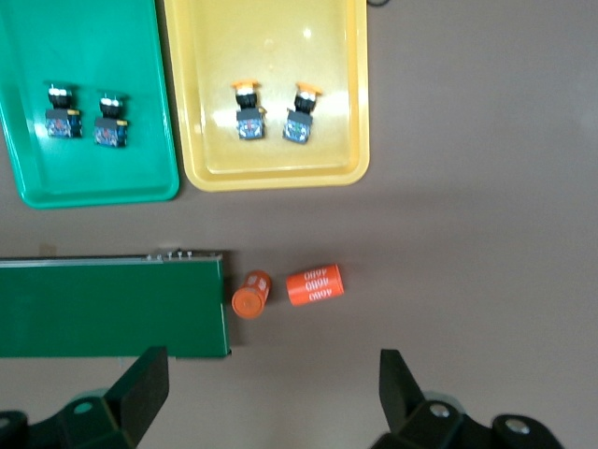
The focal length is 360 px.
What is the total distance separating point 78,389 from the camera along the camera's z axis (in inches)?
25.15

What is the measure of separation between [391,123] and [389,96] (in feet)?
0.12

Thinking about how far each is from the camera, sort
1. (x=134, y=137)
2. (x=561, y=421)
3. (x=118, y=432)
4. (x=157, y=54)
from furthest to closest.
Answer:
(x=561, y=421), (x=134, y=137), (x=157, y=54), (x=118, y=432)

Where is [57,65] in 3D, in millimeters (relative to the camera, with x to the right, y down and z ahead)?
(-359, -236, 526)

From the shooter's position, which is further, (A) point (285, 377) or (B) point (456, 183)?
(A) point (285, 377)

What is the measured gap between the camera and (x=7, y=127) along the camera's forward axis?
1.730 ft

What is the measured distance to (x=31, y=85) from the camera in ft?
1.76

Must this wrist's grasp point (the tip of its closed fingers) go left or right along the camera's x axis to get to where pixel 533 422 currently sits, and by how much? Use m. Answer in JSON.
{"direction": "right", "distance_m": 0.073}

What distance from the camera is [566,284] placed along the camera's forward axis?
548 millimetres

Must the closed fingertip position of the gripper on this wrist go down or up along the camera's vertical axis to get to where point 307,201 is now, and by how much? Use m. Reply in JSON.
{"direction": "up", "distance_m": 0.096}

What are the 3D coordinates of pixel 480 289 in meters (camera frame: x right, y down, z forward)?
(0.278, 0.099, 0.557)

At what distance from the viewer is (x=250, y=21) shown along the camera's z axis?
0.50m

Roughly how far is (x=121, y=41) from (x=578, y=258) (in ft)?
2.44

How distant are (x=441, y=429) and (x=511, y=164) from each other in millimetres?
516

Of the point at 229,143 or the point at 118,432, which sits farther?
the point at 229,143

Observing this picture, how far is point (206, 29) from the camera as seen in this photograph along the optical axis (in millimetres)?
501

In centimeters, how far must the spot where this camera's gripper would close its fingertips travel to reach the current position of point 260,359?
47.6

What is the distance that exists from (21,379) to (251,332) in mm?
431

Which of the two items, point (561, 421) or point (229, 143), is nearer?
point (229, 143)

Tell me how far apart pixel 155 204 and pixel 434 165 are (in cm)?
42.5

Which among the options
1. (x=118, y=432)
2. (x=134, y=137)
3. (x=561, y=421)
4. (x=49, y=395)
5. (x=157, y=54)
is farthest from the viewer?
(x=49, y=395)

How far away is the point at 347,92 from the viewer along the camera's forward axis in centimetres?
50.9

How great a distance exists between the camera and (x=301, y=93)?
19.45 inches

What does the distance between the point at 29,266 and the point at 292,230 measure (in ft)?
1.27

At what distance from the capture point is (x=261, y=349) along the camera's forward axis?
602mm

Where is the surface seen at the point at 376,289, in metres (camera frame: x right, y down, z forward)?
(0.117, 0.100, 0.568)

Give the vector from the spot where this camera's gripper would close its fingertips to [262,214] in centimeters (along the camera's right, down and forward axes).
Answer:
(-4.9, -7.7, 39.0)
